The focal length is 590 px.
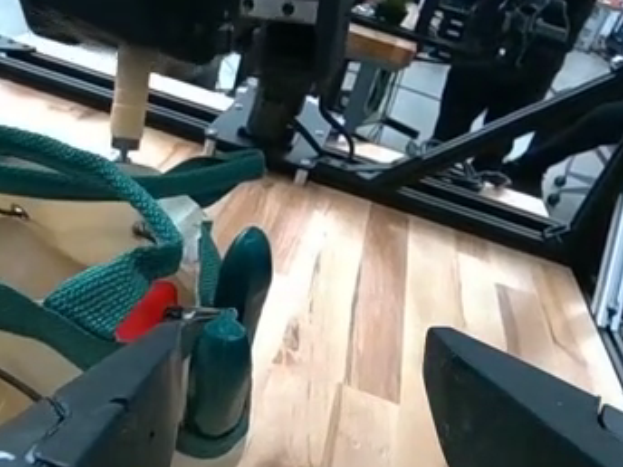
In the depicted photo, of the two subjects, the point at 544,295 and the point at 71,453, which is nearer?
the point at 71,453

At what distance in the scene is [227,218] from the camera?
0.55 meters

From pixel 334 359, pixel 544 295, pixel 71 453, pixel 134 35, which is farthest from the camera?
pixel 544 295

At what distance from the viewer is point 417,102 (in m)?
3.54

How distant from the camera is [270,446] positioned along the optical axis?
0.33 metres

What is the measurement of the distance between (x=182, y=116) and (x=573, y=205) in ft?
1.49

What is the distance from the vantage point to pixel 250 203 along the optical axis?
1.915 ft

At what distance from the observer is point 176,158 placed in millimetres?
622

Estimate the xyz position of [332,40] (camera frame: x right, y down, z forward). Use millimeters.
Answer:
(8, -84, 262)

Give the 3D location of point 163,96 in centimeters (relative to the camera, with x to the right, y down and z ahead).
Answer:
(-18.1, -16.7, 70.9)

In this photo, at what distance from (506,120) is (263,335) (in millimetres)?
362

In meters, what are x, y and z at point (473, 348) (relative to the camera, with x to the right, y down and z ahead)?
(0.025, 0.018, 0.095)

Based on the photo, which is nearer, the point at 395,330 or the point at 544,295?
the point at 395,330

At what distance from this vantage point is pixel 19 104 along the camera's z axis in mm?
625

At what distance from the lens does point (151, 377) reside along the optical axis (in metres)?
0.08

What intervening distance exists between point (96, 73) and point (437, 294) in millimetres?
498

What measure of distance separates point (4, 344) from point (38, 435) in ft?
0.34

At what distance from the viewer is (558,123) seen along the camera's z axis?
0.61 metres

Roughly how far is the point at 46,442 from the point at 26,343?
101mm

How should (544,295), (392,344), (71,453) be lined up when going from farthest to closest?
1. (544,295)
2. (392,344)
3. (71,453)

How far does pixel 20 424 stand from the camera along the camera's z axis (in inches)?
2.52

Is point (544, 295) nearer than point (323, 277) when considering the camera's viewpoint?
No

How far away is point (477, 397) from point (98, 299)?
97 mm
